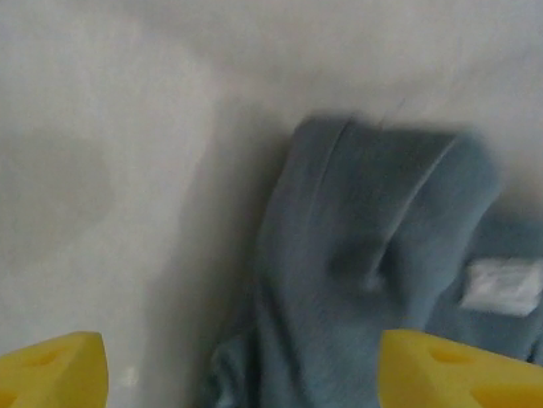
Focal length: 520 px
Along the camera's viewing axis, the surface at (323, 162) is 14.7 centimetres out.
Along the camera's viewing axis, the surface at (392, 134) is 14.6 centimetres out.
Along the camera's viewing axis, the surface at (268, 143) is 16.0 centimetres out.
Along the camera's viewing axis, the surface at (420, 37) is 18.9 centimetres out.
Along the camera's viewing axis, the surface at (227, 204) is 15.6 centimetres out.
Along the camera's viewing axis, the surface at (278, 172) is 16.5 centimetres out.
